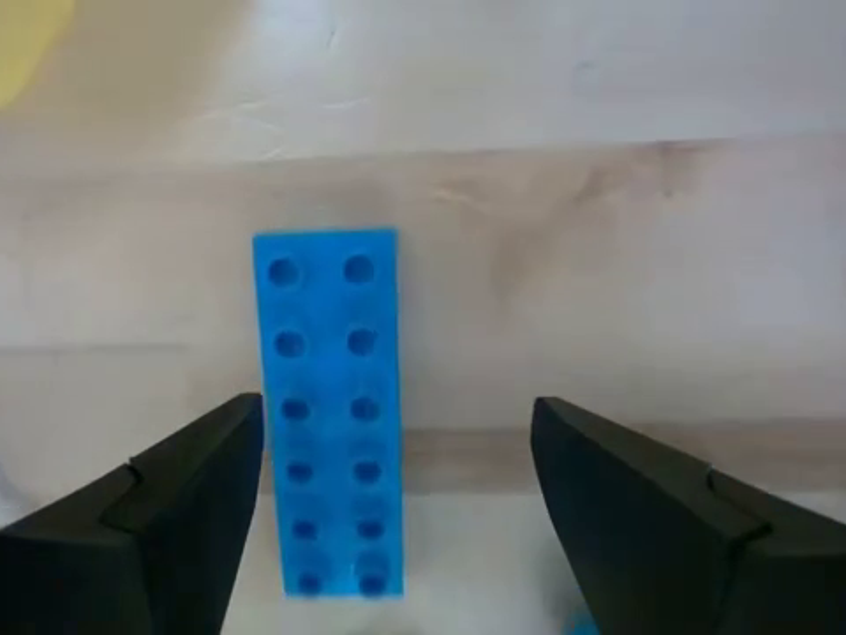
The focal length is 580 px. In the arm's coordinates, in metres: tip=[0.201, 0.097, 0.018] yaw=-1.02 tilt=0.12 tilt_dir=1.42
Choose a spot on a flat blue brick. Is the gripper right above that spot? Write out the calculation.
Flat blue brick: pixel (326, 415)
Going straight down, the gripper lands at: (403, 375)
Offset right in the picture: about -0.018 m
Offset up in the picture: about -0.010 m
Picture right, in the arm's axes = (cos(yaw), sin(yaw)) = (cos(-1.02), sin(-1.02)) = (0.523, -0.852)
Picture up, in the arm's axes = (-sin(yaw), cos(yaw)) = (0.852, 0.523)
Move = offset right * picture right + offset up * picture up = -0.018 * (0.523, -0.852) + (-0.010) * (0.852, 0.523) = (-0.018, 0.010) m
New position = tip + move = (0.201, 0.097) + (-0.018, 0.010) = (0.183, 0.107) m
Length of the move = sqrt((-0.018)^2 + 0.010^2) = 0.021 m
Lined up (within 0.02 m)? 0.021 >= 0.02, so no
